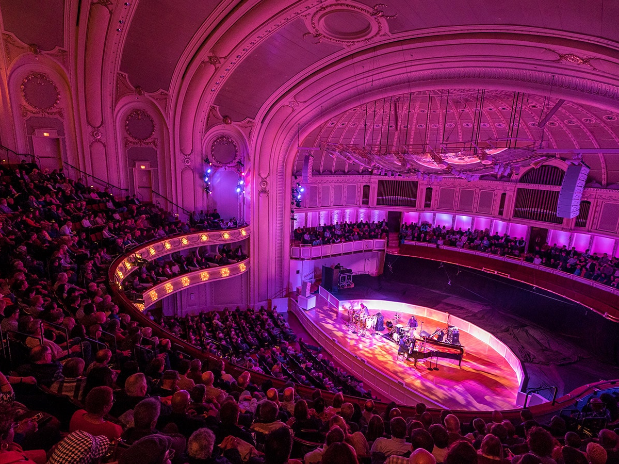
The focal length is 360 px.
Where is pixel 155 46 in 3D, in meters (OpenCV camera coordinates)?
(-5.58, -6.67, 12.49)

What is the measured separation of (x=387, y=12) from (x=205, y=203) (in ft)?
38.4

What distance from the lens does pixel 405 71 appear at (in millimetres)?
12206

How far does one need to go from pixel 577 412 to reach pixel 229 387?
5.98m

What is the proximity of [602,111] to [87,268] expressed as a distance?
1810 centimetres

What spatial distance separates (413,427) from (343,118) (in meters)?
17.9

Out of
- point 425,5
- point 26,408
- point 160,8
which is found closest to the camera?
point 26,408

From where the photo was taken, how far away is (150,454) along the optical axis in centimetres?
221

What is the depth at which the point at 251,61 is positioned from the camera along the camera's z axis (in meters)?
13.2

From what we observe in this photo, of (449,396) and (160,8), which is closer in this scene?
(160,8)

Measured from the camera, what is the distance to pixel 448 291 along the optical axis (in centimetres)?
2128

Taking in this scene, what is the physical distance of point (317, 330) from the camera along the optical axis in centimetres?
1683

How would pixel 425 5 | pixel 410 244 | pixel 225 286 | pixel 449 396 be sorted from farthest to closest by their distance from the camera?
pixel 410 244, pixel 225 286, pixel 449 396, pixel 425 5

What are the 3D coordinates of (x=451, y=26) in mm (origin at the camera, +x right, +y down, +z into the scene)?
(3774, -5503, 9758)

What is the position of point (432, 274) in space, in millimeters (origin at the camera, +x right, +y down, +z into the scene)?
(7348, 2548, 21991)

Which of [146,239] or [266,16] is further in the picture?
[146,239]

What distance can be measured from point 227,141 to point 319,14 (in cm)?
866

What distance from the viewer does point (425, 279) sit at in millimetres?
22207

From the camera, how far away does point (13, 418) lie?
2.26 metres

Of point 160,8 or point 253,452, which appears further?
point 160,8

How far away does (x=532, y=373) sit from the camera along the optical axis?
44.1 feet

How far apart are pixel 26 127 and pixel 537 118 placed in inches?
851

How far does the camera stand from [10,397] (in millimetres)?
3028
